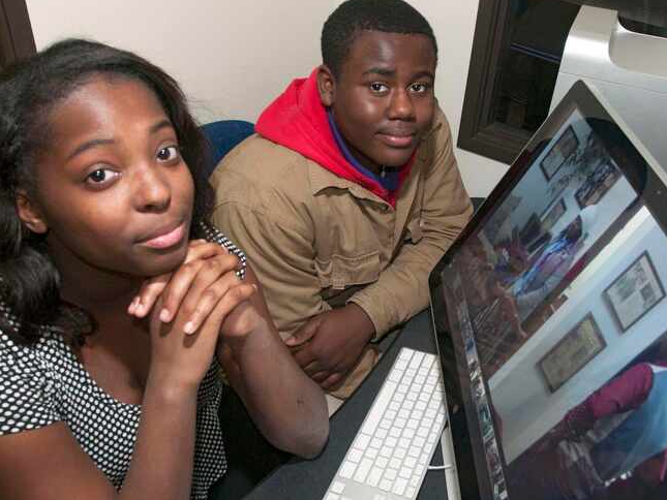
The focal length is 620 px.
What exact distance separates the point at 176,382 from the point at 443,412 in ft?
1.45

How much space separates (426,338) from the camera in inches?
47.9

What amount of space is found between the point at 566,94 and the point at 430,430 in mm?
546

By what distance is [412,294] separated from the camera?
4.48 ft

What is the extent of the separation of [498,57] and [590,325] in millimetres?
1344

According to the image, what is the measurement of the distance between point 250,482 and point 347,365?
300 mm

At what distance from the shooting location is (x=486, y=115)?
1.93 meters

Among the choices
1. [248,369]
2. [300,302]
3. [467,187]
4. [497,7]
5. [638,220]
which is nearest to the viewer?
[638,220]

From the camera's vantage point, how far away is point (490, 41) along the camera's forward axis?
70.1 inches

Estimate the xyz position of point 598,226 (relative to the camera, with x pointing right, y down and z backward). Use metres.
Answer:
(0.30, -0.03, -0.71)

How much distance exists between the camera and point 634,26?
106cm

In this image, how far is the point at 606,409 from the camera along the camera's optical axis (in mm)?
599

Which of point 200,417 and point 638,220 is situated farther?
point 200,417

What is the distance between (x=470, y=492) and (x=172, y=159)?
0.57m

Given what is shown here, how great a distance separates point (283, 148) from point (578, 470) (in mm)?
887

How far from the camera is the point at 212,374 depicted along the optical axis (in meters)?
1.12

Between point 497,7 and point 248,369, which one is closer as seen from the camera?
point 248,369

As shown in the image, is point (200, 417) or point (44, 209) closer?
point (44, 209)

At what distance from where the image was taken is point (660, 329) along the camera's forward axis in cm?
56

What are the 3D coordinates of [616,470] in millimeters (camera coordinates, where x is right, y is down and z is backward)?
(262, 204, -574)

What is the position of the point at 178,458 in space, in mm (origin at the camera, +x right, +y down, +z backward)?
(-198, 267, -806)

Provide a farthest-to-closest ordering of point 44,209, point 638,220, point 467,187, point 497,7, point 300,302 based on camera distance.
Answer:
point 467,187, point 497,7, point 300,302, point 44,209, point 638,220

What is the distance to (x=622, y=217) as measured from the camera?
678 mm
